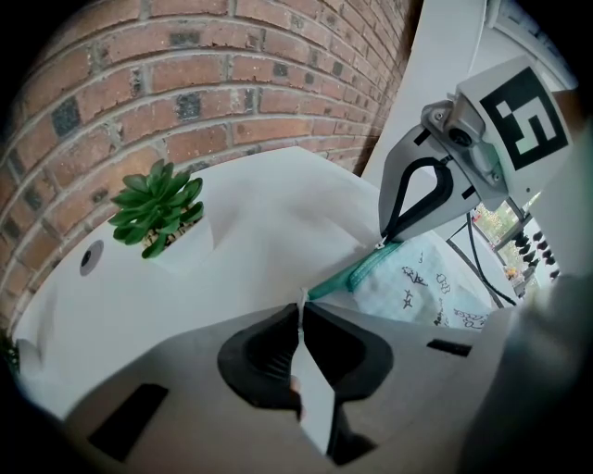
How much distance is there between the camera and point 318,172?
260 millimetres

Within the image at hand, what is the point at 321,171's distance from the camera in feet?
0.87

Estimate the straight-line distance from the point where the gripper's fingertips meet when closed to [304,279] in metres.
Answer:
0.02

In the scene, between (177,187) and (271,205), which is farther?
(271,205)

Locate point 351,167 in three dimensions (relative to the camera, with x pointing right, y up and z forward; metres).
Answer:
(0.305, 0.388, 0.705)

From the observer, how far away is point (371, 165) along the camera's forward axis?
657 mm

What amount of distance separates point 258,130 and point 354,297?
33.3cm

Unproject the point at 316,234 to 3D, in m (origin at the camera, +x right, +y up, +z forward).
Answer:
(0.023, 0.002, 0.161)

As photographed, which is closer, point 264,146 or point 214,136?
point 214,136

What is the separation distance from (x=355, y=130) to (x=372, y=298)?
66.3cm

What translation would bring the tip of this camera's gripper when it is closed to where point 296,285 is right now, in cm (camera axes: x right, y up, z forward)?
(-0.9, 1.0, 1.1)

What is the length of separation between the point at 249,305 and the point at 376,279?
0.11 m

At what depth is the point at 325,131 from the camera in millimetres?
385

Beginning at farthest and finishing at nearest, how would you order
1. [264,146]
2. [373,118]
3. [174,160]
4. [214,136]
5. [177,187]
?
1. [373,118]
2. [264,146]
3. [214,136]
4. [174,160]
5. [177,187]

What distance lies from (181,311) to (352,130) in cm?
71.4

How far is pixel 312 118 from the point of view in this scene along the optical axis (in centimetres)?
31.5

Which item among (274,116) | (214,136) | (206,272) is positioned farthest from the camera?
(274,116)

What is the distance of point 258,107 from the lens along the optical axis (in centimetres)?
21.0

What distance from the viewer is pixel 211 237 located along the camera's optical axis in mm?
120

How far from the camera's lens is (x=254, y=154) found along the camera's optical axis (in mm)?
281

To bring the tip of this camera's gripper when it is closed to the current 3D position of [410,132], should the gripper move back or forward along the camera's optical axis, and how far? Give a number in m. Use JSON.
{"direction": "back", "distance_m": 0.025}

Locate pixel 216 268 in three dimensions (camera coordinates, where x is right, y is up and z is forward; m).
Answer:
(-0.074, -0.030, 0.118)

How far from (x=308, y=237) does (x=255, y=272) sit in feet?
0.23

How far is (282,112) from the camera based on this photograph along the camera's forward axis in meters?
0.25

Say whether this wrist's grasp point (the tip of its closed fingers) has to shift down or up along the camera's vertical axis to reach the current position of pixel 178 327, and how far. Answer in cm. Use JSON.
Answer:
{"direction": "down", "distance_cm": 2.0}

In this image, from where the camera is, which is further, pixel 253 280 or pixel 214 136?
pixel 214 136

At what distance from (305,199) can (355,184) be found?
125 millimetres
